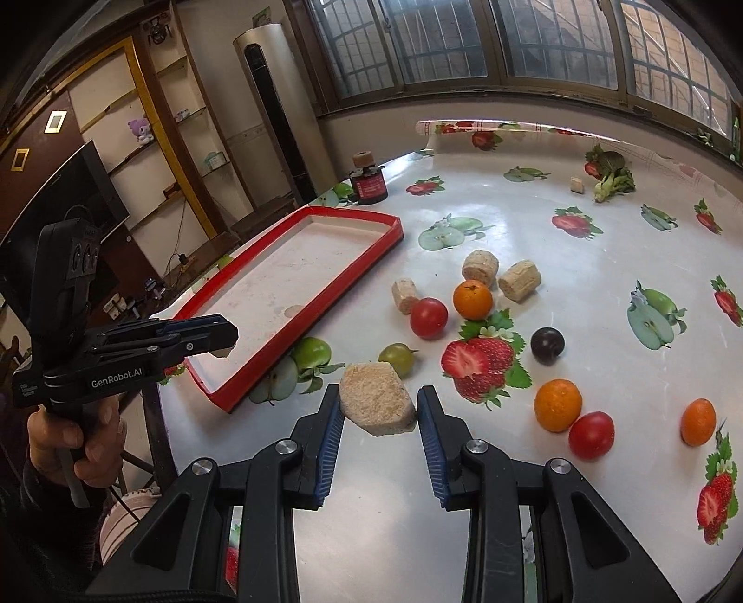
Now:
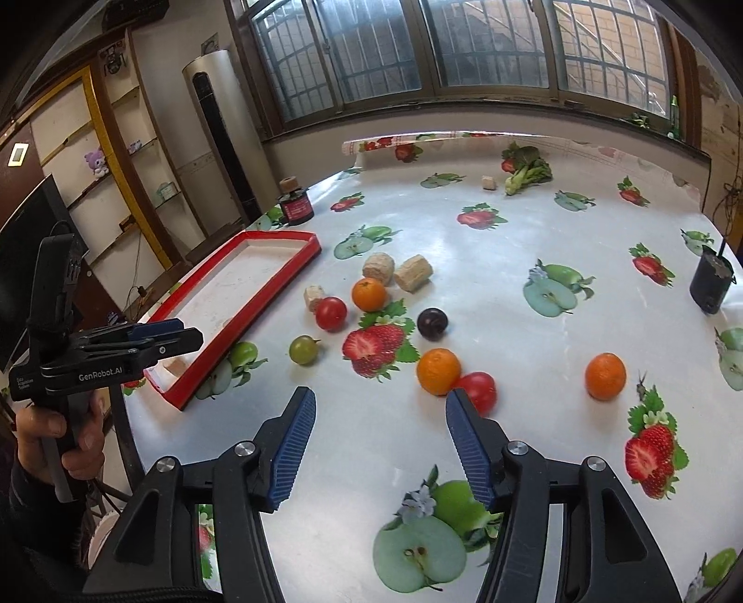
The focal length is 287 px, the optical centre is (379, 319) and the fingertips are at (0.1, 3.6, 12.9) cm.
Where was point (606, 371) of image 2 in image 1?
[704, 419]
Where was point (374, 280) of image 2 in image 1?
[480, 284]
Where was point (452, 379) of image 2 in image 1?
[575, 416]
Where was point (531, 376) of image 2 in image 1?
[634, 414]
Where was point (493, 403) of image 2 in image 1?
[610, 447]
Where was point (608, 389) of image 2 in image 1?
[703, 437]
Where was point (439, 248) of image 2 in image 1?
[539, 253]
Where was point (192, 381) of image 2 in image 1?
[246, 380]
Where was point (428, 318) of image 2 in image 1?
[546, 340]
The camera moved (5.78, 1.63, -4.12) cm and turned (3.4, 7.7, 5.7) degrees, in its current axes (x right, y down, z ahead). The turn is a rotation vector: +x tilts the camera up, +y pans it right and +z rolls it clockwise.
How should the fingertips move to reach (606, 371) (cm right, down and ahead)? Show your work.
Match in image 1: (704, 419)
Lens distortion: too large to triangulate
Depth by eye ≈ 15.6 cm
Right of the camera ≈ 16.5 cm
Down from the camera ≈ 3.8 cm
From the fingertips = (right, down, depth) - fingertips = (16.5, 3.8, 15.6) - (0.1, 3.6, 12.9) = (16.4, 0.2, 2.7) cm
Is that point where the fingertips would close? no
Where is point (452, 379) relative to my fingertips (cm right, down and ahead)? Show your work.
Match in image 1: (575, 416)
Lens distortion: too large to triangulate
Depth by eye ≈ 19.7 cm
Right of the camera ≈ 5.3 cm
Down from the camera ≈ 4.3 cm
From the fingertips = (right, down, depth) - fingertips = (5.3, 4.3, 19.7) - (0.1, 3.6, 12.9) = (5.2, 0.7, 6.8) cm
Is that point where the fingertips would close? no
